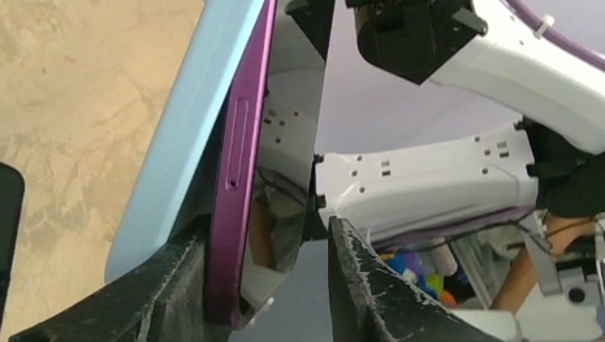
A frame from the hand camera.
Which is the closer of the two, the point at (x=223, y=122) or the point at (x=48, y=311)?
Comparing how far the point at (x=223, y=122) and the point at (x=48, y=311) are from the camera, the nearer is the point at (x=223, y=122).
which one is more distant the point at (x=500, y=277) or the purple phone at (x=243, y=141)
Comparing the purple phone at (x=243, y=141) and the point at (x=500, y=277), the more distant object is the point at (x=500, y=277).
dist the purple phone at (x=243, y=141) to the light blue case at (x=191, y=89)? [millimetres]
Between the purple phone at (x=243, y=141) and the light blue case at (x=191, y=89), the distance is 15 mm.
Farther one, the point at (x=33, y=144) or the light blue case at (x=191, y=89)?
Of the point at (x=33, y=144) and the light blue case at (x=191, y=89), the camera is farther from the point at (x=33, y=144).
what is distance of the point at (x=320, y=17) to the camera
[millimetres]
Looking through the camera, the point at (x=320, y=17) is about 177 mm away.
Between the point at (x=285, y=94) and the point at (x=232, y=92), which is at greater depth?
Of the two, the point at (x=285, y=94) and the point at (x=232, y=92), the farther is the point at (x=285, y=94).
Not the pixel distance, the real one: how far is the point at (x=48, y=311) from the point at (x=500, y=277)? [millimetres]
The actual distance between the point at (x=48, y=311) and the point at (x=500, y=277) is close to 1341 mm.
